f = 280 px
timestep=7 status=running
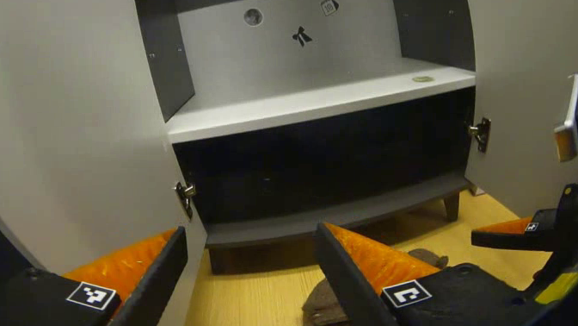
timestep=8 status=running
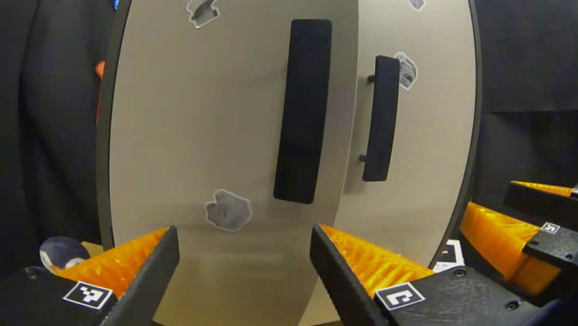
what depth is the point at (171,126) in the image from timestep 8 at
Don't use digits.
seventeen centimetres
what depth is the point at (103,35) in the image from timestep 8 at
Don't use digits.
sixty-two centimetres
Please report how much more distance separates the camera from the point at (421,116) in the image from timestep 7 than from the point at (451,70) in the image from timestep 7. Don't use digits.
thirteen centimetres
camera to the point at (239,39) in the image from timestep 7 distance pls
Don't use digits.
forty-eight centimetres
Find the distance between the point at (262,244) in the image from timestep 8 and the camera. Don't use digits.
eighteen centimetres
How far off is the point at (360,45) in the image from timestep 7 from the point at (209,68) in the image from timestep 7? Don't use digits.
thirty-two centimetres
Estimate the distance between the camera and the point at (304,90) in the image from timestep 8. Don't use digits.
fifteen centimetres
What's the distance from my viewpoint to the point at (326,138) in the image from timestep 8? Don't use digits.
sixteen centimetres
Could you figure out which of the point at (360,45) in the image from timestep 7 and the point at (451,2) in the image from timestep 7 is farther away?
the point at (360,45) in the image from timestep 7
